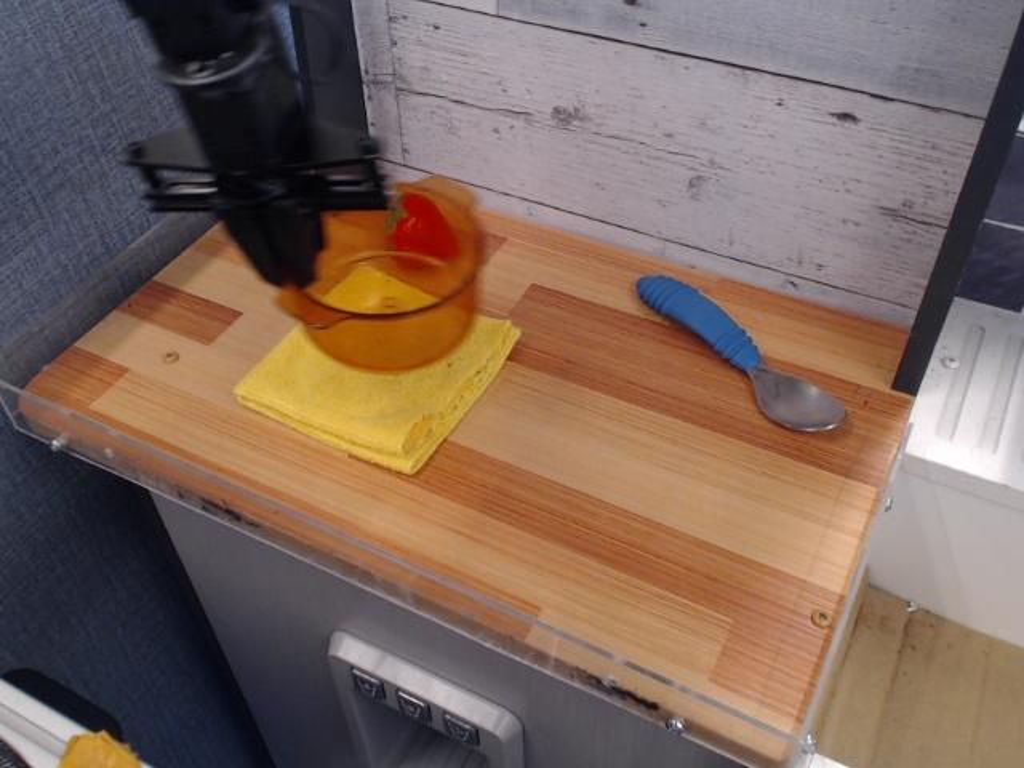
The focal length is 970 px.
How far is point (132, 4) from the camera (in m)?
0.327
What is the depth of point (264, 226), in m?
0.411
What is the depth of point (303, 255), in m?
0.407
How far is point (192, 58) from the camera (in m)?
0.335
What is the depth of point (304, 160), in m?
0.373
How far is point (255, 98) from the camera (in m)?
0.349
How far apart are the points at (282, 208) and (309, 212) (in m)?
0.011
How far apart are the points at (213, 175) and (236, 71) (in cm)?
6.5
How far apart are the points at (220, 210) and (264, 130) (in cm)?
4.6
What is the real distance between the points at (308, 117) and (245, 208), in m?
0.044
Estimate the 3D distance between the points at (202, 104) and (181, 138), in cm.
4.4
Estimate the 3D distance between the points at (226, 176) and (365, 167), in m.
0.058
